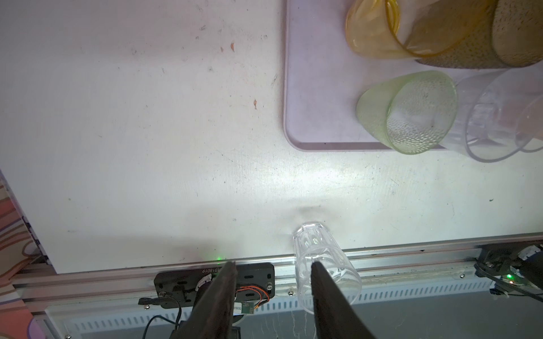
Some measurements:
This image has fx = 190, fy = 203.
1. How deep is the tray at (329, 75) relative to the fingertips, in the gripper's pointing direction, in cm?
19.5 cm
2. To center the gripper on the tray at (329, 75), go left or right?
right
